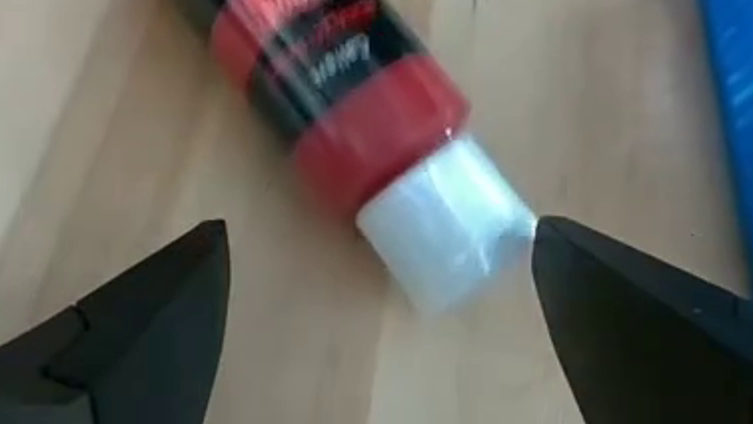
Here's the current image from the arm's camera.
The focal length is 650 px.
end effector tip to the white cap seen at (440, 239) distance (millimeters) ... 8
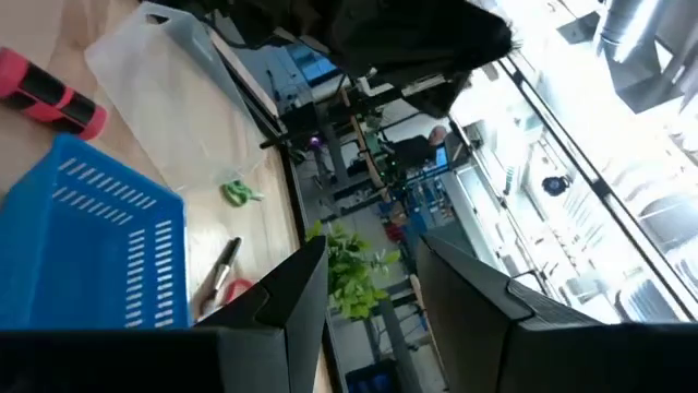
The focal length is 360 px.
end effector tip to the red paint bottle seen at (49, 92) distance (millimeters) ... 288
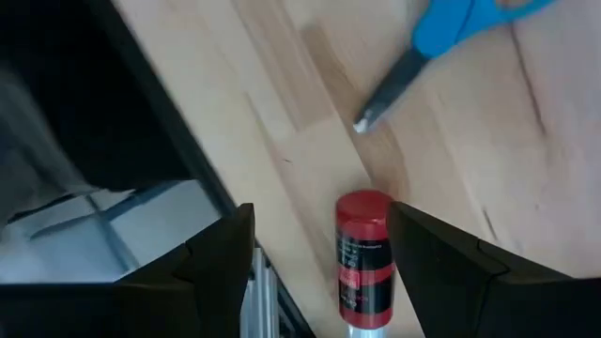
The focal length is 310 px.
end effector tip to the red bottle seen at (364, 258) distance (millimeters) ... 67
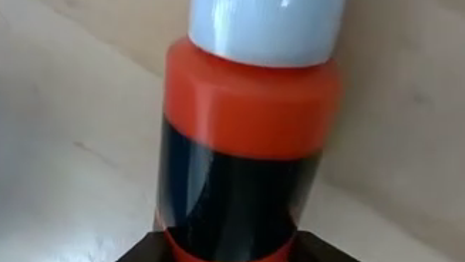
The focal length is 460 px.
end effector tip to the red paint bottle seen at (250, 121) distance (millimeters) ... 46
